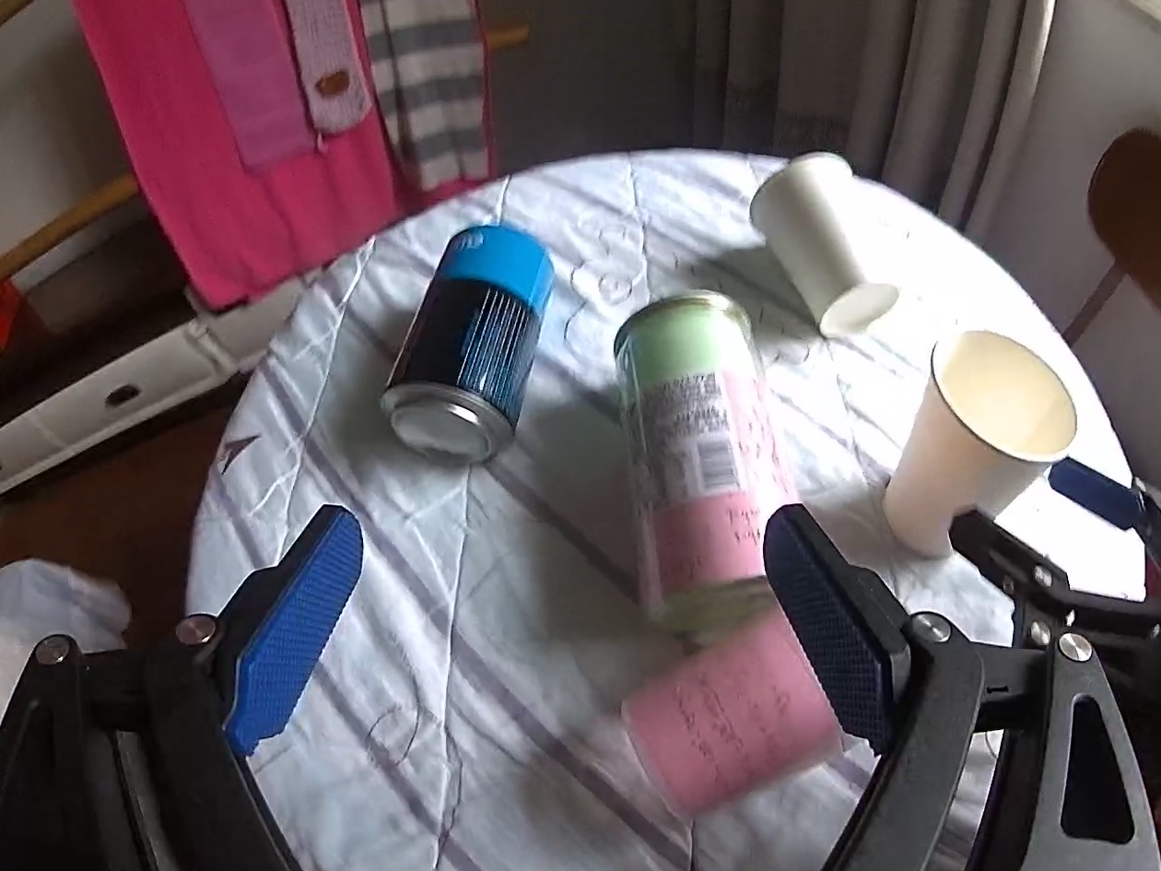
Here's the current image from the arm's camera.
Q1. Between the striped white cloth at <424, 487> and the pink paper roll at <732, 716>, what's closest to the camera? Answer in JSON.
A1. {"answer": "pink paper roll"}

Q2. Would the blue can at <474, 344> go between two walls 3 cm apart? Answer in JSON.
A2. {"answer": false}

Q3. Depth of the blue can at <474, 344> from the viewer? In centimeters, please. Answer in JSON.
A3. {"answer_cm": 25.0}

